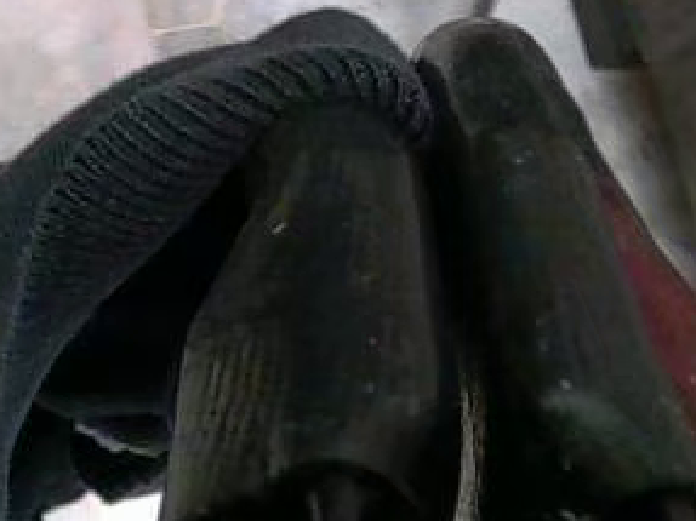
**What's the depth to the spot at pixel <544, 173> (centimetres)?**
7.0

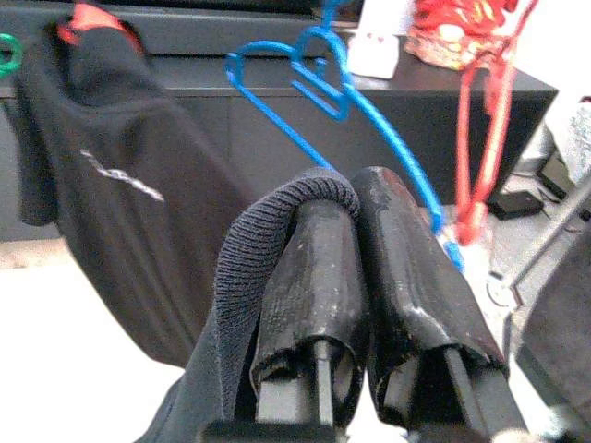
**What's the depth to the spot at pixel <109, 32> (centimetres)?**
24.2

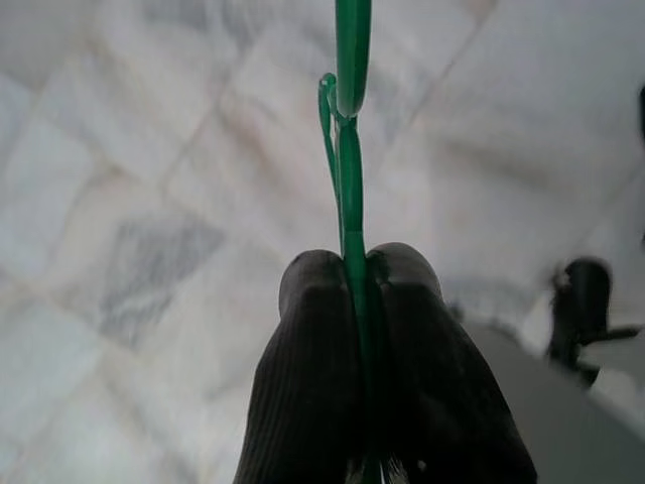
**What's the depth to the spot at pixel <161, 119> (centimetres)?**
68.1

